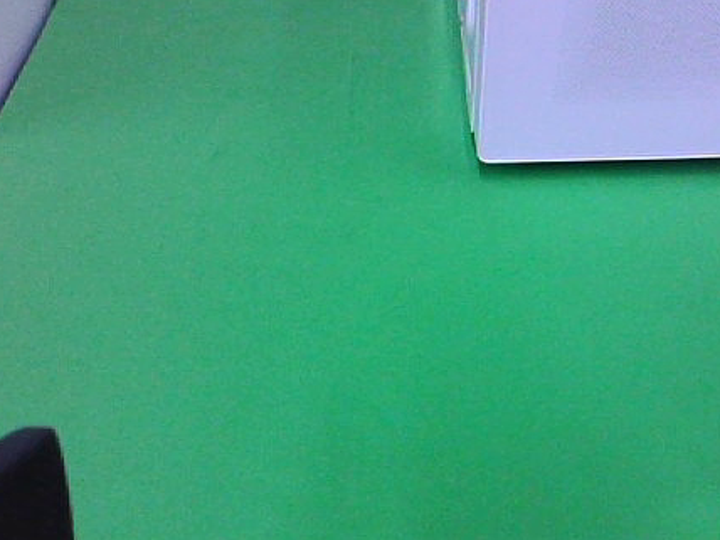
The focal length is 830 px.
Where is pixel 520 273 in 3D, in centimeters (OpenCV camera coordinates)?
(9.6, 0.2, 49.1)

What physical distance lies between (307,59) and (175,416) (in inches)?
13.11

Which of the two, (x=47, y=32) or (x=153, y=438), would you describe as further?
(x=47, y=32)

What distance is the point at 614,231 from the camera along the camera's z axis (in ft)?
1.664

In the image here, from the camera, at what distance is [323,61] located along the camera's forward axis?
2.159 ft

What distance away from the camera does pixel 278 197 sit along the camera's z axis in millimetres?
552

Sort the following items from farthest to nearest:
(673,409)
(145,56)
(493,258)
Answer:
(145,56) > (493,258) > (673,409)

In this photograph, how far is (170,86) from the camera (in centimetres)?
64.9

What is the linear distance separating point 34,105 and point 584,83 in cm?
41.0

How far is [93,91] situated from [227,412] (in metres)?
0.328

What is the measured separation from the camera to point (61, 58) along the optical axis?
687 millimetres

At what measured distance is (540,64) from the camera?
477mm

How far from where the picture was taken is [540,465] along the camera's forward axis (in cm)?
40.4

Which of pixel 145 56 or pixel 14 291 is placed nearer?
pixel 14 291

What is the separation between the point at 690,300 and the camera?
1.529ft

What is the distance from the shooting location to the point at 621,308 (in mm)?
466

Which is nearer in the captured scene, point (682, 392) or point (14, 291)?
point (682, 392)

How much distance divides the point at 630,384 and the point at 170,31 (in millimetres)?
482

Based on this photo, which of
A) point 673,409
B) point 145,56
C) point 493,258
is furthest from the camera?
point 145,56

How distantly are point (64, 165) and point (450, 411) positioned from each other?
33.3 cm

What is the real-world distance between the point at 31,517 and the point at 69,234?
45.8 cm

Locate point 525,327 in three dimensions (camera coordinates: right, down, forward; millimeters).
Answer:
(93, 32, 462)

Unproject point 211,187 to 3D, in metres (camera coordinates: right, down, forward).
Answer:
(-0.100, -0.055, 0.564)
